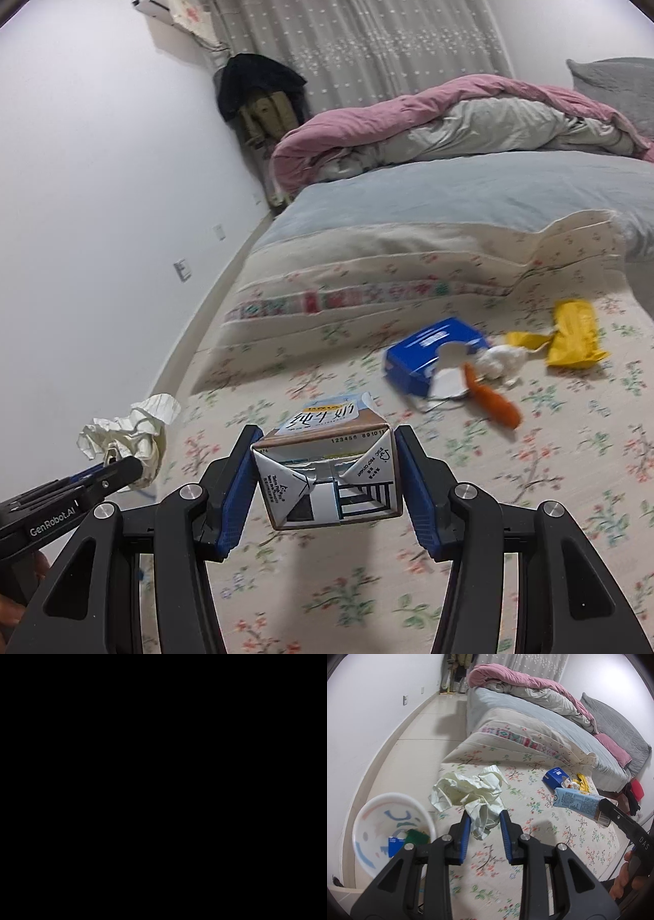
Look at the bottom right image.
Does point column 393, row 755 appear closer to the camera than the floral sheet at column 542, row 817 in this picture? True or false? False.
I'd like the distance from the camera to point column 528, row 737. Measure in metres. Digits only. 0.29
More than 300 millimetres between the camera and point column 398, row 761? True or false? True.
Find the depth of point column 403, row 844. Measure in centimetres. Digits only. 23
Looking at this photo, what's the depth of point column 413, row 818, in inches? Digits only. 11
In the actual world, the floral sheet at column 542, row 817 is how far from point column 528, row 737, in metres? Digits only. 0.20
